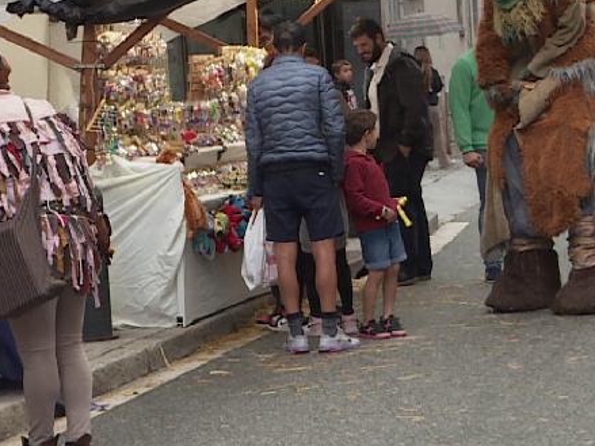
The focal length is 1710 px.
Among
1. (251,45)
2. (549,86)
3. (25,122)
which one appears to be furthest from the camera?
(251,45)

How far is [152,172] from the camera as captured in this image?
438 inches

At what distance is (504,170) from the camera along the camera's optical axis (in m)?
11.7

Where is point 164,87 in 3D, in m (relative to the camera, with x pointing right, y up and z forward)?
(-1.01, 1.03, 13.02)

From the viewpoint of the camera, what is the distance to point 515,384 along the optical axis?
8.79 metres

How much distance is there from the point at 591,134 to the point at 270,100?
242 cm

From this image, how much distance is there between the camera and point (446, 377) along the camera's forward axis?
29.9 ft

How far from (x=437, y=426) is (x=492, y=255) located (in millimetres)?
4666

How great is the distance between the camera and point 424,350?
10.1 meters

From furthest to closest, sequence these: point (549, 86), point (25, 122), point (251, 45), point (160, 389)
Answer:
point (251, 45) > point (549, 86) > point (160, 389) > point (25, 122)

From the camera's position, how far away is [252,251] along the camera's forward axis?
10.8 metres

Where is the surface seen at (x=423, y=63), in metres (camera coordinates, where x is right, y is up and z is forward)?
(1.50, 1.90, 20.32)

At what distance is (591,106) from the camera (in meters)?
11.3

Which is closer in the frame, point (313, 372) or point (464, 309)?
point (313, 372)

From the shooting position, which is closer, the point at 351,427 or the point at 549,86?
the point at 351,427

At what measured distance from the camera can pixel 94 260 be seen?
7323 millimetres

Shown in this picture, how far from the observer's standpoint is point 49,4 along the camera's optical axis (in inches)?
463

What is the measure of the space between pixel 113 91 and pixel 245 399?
13.4ft

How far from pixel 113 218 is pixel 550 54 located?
10.1 ft

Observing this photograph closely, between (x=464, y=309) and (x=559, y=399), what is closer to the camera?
(x=559, y=399)

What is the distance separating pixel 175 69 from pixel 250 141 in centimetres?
1692

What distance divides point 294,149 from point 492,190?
2234 mm

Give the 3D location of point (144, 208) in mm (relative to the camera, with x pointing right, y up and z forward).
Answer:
(-999, 97, 11147)
